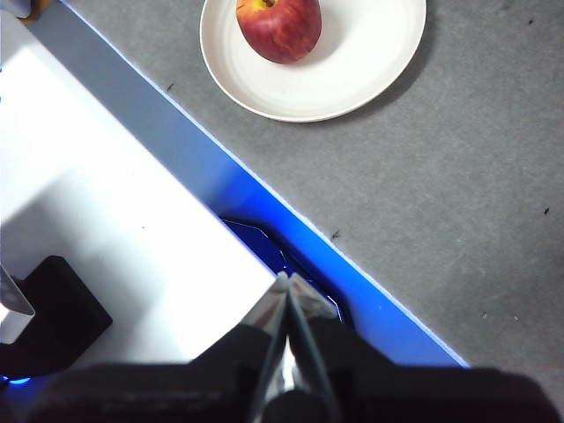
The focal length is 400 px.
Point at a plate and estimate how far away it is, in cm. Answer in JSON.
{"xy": [371, 37], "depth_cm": 36.1}
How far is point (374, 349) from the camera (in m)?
0.087
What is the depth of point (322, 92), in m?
0.359
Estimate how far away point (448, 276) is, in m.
0.311
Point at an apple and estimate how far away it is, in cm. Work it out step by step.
Position in the image: (280, 30)
Opposite edges: (242, 32), (320, 32)
Span in pixels = 320 - 242 = 78 px
True span ≈ 6.6 cm
Depth = focal length × true span / span in pixels = 400 × 6.6 / 78 = 33.8 cm
